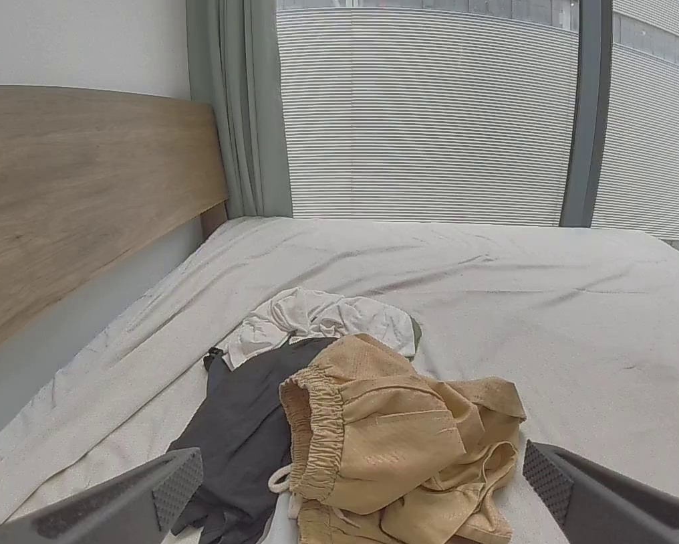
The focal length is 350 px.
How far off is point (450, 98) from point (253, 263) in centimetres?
107.7

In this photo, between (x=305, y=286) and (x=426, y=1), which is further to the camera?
(x=426, y=1)

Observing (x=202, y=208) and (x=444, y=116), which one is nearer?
(x=202, y=208)

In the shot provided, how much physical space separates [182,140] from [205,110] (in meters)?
0.25

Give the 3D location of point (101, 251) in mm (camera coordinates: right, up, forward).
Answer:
(-512, 45, 662)

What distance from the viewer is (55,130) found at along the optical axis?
52.1cm

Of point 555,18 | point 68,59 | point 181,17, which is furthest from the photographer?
point 555,18

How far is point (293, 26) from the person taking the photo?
4.132 ft

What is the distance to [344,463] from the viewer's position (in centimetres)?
26.8

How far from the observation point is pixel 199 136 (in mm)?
1152

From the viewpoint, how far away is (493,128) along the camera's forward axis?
1.37 meters

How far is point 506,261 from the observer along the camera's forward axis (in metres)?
0.96

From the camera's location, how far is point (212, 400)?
418 millimetres

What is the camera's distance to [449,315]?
685 millimetres

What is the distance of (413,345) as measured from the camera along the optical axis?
58.8 cm

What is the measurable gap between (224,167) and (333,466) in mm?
1326

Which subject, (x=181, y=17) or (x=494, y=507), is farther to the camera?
(x=181, y=17)

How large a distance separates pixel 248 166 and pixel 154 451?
3.866ft

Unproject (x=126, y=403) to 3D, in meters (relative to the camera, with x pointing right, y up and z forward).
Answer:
(-0.319, -0.193, 0.451)

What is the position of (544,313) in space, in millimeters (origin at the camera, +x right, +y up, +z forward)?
(444, -89, 677)

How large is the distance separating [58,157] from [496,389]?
82.9cm

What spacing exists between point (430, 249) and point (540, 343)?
1.735 feet

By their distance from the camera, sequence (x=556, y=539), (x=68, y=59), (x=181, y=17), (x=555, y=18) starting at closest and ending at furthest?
(x=556, y=539) < (x=68, y=59) < (x=181, y=17) < (x=555, y=18)
